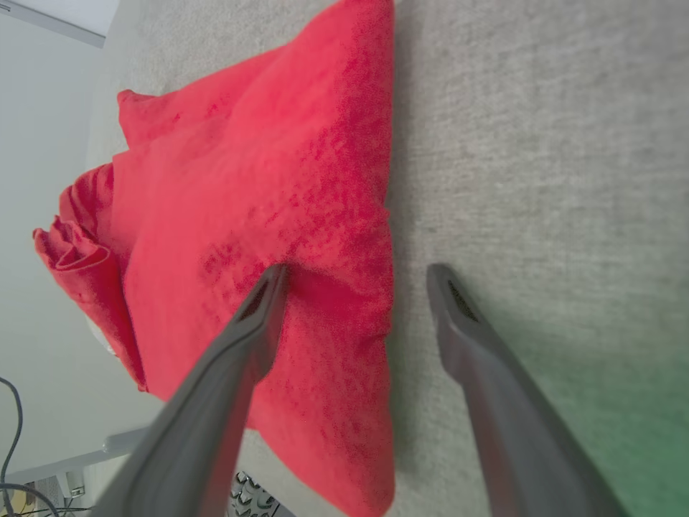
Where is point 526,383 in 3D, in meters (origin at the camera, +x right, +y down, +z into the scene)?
(0.036, 0.024, 0.067)

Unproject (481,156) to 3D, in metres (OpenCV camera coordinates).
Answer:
(0.034, -0.025, 0.086)

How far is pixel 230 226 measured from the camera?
0.126 m

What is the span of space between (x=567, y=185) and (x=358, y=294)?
0.061m

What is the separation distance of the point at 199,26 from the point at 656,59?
0.236 meters

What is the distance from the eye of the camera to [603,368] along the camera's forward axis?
0.072 m

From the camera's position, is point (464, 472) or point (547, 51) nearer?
point (547, 51)

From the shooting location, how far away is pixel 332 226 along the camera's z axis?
0.345 feet

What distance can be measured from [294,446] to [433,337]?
6.8 cm

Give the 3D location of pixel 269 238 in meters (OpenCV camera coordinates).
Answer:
(-0.025, -0.007, 0.117)

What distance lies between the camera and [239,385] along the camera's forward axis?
72mm

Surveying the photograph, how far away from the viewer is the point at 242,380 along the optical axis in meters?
0.074

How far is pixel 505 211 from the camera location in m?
0.083

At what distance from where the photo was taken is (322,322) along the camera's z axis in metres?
0.111

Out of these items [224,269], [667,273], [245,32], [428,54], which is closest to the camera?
[667,273]

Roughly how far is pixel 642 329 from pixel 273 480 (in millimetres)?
171

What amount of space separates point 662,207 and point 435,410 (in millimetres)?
74

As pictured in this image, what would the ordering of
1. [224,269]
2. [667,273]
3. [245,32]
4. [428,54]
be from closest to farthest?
[667,273] → [428,54] → [224,269] → [245,32]

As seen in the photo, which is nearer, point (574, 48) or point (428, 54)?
point (574, 48)

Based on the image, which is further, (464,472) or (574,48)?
(464,472)

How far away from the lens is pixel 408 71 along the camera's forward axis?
10.1cm

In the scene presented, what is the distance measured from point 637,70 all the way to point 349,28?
0.234 ft

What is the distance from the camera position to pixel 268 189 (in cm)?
11.3
